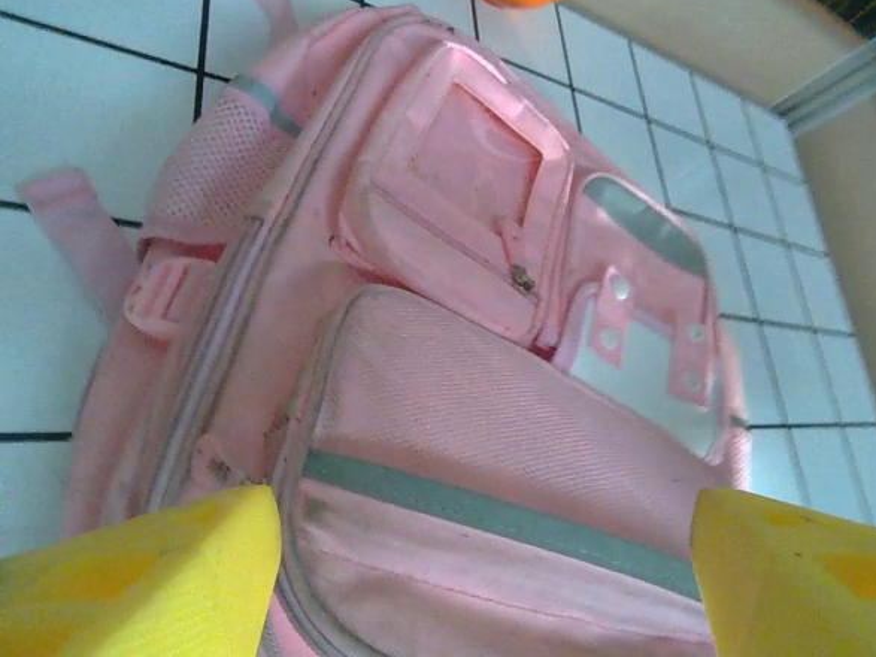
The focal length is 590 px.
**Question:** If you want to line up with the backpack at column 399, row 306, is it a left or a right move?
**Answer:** Easy: left.

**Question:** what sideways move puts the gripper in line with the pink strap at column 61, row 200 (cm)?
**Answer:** Something like 19.2 cm left.

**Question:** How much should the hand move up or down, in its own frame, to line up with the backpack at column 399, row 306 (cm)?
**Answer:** You'd move 3.4 cm down.

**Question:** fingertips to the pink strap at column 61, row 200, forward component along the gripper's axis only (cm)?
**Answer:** The pink strap at column 61, row 200: 19.0 cm.

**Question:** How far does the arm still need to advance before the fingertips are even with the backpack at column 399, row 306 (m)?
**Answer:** 0.140 m.

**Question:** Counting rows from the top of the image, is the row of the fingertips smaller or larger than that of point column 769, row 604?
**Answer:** The row number is smaller for the fingertips.

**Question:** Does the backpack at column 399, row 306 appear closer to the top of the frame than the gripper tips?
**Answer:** Yes.

